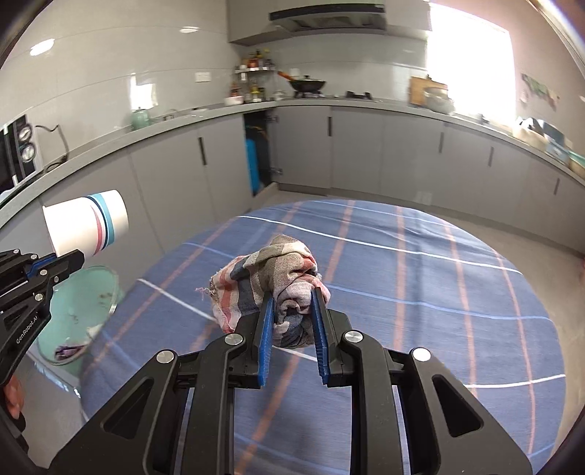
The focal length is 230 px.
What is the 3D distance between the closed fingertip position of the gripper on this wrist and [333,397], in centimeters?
10.1

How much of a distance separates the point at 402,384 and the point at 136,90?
170.8 cm

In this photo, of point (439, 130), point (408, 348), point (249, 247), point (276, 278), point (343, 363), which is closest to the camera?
point (343, 363)

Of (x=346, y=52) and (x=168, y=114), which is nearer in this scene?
(x=168, y=114)

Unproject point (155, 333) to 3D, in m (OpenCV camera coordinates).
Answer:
(-0.142, 0.100, 0.195)

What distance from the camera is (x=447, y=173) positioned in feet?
4.237

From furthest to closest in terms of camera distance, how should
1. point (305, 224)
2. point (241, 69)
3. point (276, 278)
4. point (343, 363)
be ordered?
point (241, 69), point (305, 224), point (276, 278), point (343, 363)

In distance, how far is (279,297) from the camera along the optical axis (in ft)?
0.383

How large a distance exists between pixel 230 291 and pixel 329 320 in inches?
3.21

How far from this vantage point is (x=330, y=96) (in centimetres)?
158.0

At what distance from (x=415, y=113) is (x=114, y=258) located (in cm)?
184.4

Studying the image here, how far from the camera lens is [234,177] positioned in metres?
1.326

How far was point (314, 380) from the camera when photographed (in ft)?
0.540

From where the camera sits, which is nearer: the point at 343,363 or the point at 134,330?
the point at 343,363

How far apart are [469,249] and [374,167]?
1.414 meters

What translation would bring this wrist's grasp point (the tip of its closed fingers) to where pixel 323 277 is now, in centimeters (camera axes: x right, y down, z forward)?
(3.9, 0.9, 13.7)

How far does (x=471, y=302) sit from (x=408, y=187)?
1.537m

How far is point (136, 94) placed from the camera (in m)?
0.979

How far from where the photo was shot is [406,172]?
1444 mm

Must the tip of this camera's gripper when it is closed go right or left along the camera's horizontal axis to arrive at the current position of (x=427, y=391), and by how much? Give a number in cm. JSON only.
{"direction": "right", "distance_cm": 3.9}

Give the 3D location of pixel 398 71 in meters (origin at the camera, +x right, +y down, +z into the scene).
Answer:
(0.970, -1.494, 1.410)

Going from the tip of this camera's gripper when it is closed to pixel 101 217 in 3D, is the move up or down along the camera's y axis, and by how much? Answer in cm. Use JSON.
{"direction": "up", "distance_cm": 5.7}

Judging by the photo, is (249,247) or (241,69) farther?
(241,69)

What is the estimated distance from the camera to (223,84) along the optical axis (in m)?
1.658

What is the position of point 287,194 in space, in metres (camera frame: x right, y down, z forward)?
(-0.012, -0.384, 1.881)

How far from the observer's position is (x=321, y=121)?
4.862 feet

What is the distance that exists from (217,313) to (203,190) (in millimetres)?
1085
